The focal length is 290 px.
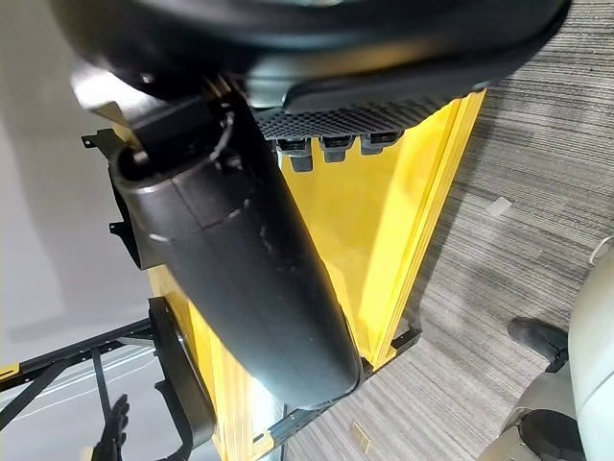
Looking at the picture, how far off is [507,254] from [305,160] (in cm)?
65.8

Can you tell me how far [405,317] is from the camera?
0.87 m

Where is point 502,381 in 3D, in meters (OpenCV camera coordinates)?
(0.471, 0.342, 0.699)

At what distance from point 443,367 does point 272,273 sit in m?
0.92

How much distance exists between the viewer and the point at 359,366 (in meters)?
0.10

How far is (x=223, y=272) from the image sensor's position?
64 mm

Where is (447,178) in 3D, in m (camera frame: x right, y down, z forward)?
(0.227, -0.098, 0.467)

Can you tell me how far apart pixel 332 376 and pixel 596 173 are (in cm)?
64.7

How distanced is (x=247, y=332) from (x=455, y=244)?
0.73 m

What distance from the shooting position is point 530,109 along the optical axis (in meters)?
0.54

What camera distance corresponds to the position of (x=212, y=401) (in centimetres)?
42.8

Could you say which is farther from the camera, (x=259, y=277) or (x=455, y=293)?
(x=455, y=293)

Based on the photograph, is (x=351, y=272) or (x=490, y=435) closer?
(x=351, y=272)

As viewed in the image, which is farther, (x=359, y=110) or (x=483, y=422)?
(x=483, y=422)

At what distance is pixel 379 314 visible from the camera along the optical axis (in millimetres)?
579

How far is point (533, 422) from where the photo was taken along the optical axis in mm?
375

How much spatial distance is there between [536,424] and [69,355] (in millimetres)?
951

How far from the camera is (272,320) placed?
7.2 centimetres

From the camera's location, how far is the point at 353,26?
0.04 metres

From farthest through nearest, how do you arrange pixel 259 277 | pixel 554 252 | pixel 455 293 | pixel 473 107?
pixel 455 293, pixel 554 252, pixel 473 107, pixel 259 277

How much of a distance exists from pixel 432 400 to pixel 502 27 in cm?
104.2

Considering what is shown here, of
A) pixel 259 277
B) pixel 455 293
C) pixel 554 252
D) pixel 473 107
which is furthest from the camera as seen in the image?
pixel 455 293

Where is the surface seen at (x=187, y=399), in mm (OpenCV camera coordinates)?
(-180, 242, 441)
